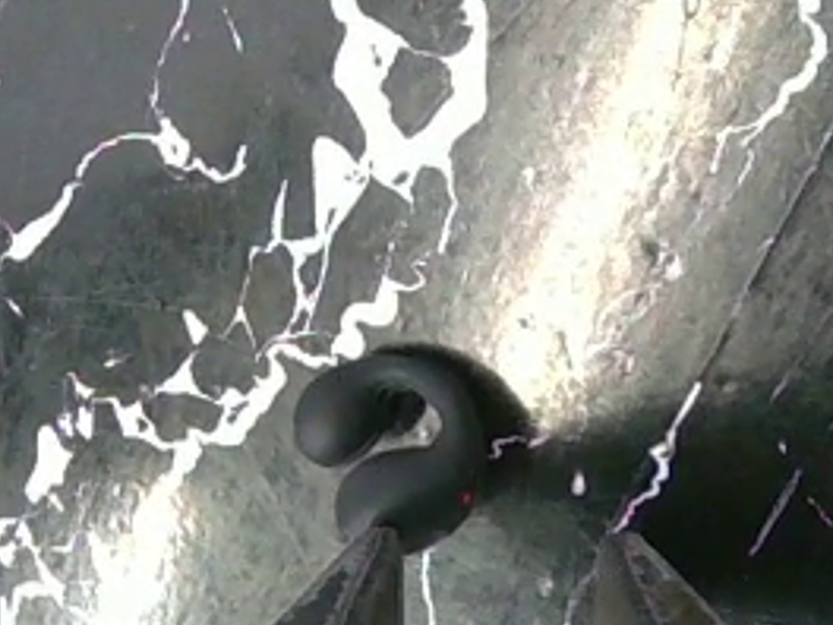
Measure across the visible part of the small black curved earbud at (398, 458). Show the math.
Actual size ≈ 2.6 cm
Endpoints: (365, 357), (428, 546)
Size in pixels = √((428 - 365)² + (546 - 357)²) = 199 px
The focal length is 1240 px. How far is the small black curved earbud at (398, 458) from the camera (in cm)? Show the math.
Distance from the camera = focal length × actual size / size in pixels = 1240 × 2.6 / 199 = 16.2 cm
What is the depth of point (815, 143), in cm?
13.0
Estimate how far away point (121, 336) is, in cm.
18.4
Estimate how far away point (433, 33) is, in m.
0.148
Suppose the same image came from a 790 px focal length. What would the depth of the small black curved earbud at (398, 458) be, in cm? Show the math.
Distance from the camera = focal length × actual size / size in pixels = 790 × 2.6 / 199 = 10.3 cm
